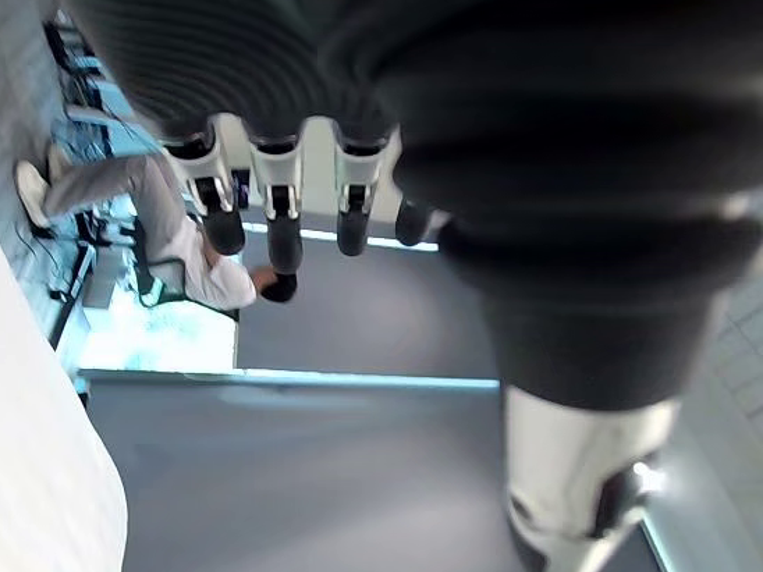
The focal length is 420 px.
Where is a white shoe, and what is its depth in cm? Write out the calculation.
Position in the image: (31, 184)
Edge pixels: (32, 164), (32, 221)
Apparent size = 221 - 164 = 57 px
True size ~ 20.4 cm
Distance from the camera = focal length * true size / apparent size = 420 * 20.4 / 57 = 150.3 cm
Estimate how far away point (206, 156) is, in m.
0.125
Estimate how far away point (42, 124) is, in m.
1.643
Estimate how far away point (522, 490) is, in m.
0.086
